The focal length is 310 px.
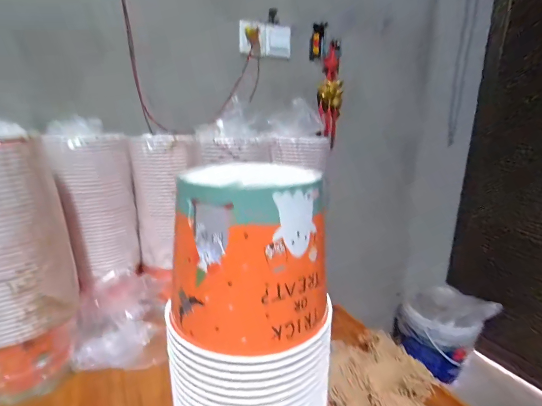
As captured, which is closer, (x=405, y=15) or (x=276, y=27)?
(x=276, y=27)

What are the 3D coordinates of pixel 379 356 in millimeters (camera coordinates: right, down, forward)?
(204, 289, 573)

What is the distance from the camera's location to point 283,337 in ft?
0.802

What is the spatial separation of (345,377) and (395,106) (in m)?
1.127

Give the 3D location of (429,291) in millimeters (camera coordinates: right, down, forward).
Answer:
(730, 409, 1407)

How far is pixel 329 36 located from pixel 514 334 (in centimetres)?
136.4

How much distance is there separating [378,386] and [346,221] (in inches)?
43.94

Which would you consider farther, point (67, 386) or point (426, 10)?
point (426, 10)

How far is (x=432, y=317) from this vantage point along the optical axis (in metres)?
1.365

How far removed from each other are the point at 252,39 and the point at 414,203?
1029 millimetres

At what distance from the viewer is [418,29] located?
3.384ft

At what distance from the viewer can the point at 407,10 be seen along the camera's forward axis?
3.349 ft

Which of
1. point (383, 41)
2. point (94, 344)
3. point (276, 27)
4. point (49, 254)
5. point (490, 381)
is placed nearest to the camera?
point (49, 254)

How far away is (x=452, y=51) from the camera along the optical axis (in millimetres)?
1016

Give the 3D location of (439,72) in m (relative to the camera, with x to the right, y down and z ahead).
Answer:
(0.601, -0.465, 1.087)

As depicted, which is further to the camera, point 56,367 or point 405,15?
point 405,15

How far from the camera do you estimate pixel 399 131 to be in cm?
130.4

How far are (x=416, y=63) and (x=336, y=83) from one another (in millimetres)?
338

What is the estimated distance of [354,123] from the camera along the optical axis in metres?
1.470

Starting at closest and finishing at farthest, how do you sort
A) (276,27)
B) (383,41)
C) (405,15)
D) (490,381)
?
(276,27) < (405,15) < (383,41) < (490,381)

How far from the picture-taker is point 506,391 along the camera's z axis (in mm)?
1392

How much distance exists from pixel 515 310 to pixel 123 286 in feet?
4.630

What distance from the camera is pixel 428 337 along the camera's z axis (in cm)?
130.2
